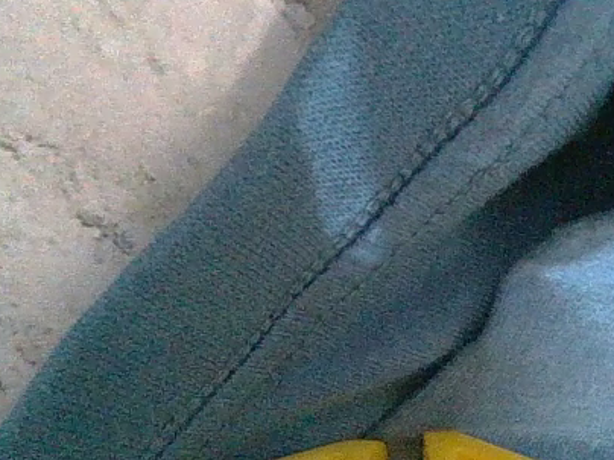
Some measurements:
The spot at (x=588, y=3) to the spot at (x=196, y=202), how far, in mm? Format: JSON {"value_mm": 48}
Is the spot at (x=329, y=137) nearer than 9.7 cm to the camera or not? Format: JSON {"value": true}
